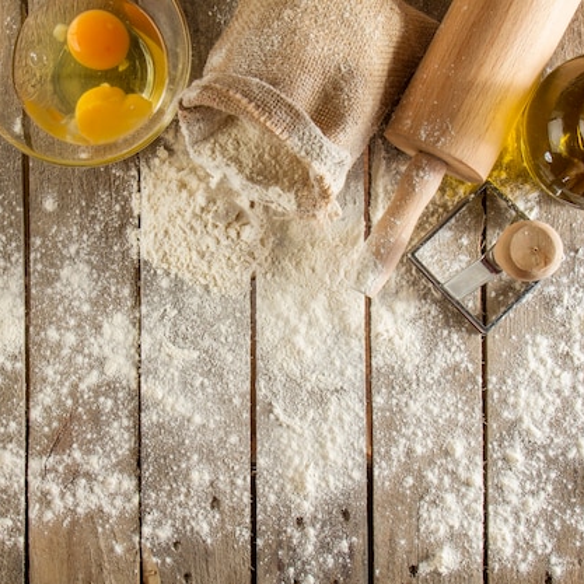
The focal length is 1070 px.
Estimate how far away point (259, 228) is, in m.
0.609
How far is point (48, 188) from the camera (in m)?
0.617
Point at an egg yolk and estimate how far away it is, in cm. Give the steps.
Position in the image: (109, 114)
Edge pixels: (76, 119), (151, 105)
Span in pixels = sqrt((151 - 76)^2 + (119 - 105)^2) = 76 px
Real span ≈ 4.2 cm
Distance from the camera = focal length * real span / span in pixels = 1070 * 4.2 / 76 = 59.1 cm
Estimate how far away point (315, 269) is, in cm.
61.2
